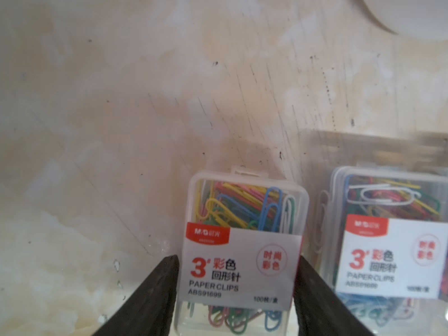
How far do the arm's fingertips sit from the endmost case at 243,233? 3.3 centimeters
